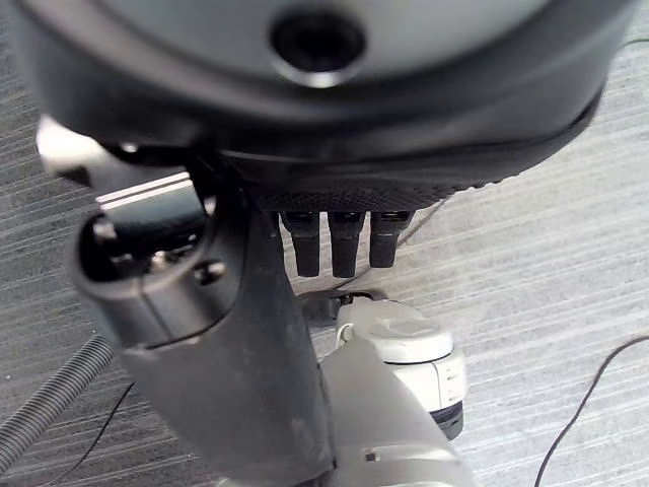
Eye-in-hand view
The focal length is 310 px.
I want the one farther from the camera, the surface at (496,387) or the surface at (309,28). the surface at (496,387)
Which of these two is further from the camera: the surface at (302,206), the surface at (479,201)? the surface at (479,201)
Need depth of the surface at (23,191) from the camera. approx. 0.661 meters
For my depth test, please say which of the surface at (400,367) and the surface at (179,361) is the farther object. the surface at (400,367)
How far is it from the surface at (302,206) over to the surface at (496,387)? approx. 0.698 meters
